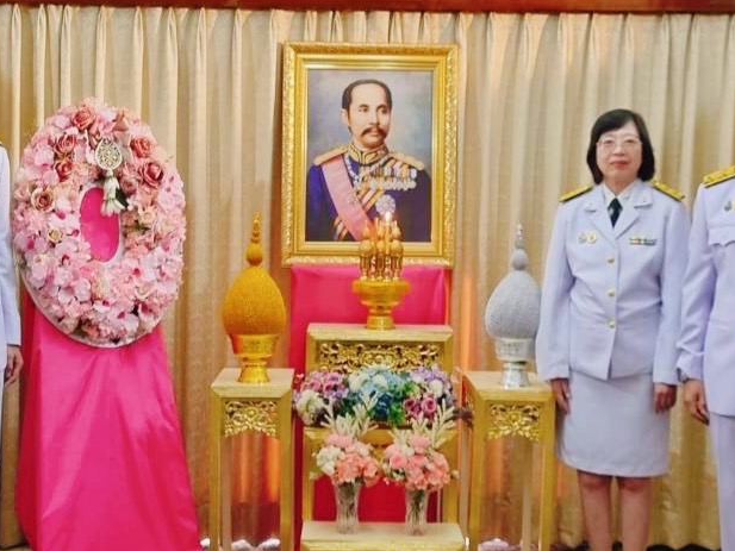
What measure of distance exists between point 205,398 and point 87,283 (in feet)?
3.34

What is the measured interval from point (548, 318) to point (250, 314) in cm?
101

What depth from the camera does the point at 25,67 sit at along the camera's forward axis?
477 centimetres

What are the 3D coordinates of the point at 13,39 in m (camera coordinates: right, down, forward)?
(-1.38, -0.91, 4.75)

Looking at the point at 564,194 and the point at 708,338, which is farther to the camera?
the point at 564,194

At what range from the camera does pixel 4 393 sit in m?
4.56

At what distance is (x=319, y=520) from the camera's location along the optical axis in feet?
14.4

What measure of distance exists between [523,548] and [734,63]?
2.09m

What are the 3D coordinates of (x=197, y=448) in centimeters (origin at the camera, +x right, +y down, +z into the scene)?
(-69, 70, 481)

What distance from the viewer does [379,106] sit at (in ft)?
15.5

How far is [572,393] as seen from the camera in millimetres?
3978

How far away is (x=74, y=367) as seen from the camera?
3.98 metres

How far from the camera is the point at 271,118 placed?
4.78 meters

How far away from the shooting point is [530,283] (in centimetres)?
410

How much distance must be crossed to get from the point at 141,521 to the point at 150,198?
3.59 ft

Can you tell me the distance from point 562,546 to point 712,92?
1922 mm

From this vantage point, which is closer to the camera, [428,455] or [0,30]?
[428,455]

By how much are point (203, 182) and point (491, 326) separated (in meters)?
1.37

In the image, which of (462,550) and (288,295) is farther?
(288,295)

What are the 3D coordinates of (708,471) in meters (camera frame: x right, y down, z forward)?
(1.37, 0.79, 4.80)

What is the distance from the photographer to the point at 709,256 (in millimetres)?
3727
